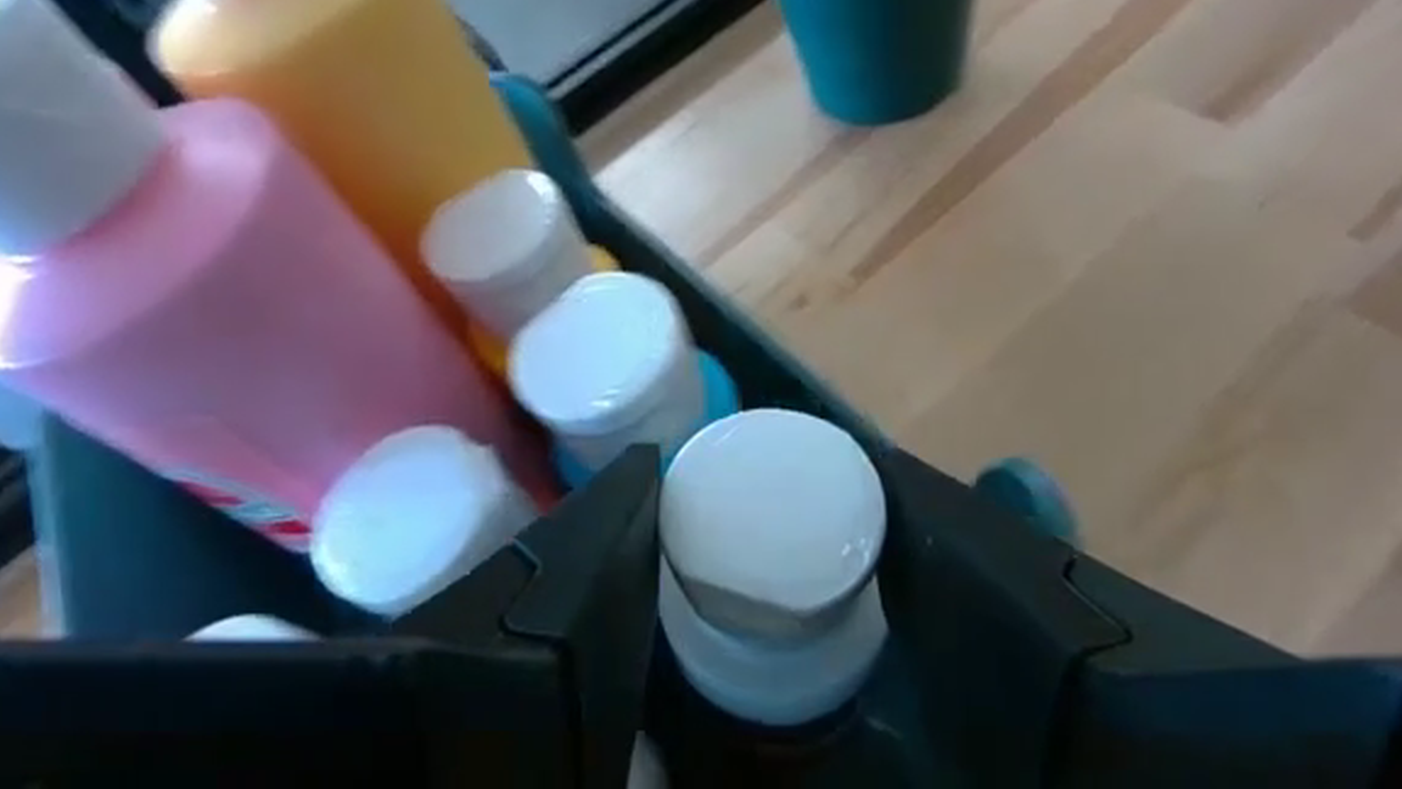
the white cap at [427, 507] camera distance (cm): 11
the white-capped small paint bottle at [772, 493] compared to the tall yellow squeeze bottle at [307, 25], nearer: white-capped small paint bottle
